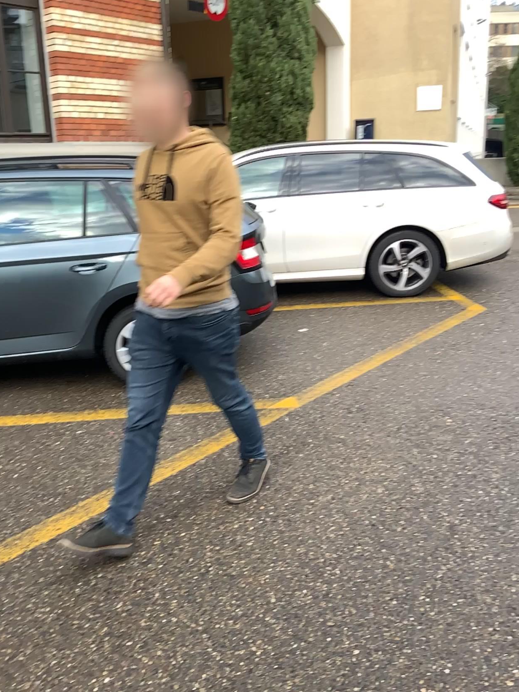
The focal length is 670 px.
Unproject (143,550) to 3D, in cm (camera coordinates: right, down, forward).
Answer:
(-47, 82, 269)

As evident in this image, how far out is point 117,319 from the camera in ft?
14.0

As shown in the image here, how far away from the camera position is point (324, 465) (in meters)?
3.34

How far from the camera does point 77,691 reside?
6.68 feet

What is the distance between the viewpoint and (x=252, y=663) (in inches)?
83.9

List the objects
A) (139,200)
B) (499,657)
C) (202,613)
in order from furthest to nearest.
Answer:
1. (139,200)
2. (202,613)
3. (499,657)

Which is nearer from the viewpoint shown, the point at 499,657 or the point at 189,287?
the point at 499,657

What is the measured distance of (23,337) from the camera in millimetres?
4209

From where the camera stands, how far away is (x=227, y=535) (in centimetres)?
279

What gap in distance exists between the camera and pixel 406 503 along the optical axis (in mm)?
2976

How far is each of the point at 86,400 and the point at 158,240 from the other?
2.02 m

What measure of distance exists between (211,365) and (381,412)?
60.8 inches

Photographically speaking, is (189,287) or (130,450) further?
(130,450)

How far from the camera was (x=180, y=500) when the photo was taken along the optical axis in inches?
120

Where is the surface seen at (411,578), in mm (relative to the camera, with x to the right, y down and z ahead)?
(561, 856, 2490)

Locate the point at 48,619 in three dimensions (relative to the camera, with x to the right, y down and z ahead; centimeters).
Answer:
(-73, 94, 232)

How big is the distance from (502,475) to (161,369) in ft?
5.57

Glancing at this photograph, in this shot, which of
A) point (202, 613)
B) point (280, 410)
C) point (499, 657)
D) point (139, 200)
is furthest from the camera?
point (280, 410)

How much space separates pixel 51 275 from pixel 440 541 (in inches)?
108

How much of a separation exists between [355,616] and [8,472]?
1.90 metres

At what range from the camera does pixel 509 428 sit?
362 cm

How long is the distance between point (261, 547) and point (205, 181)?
1.45 m
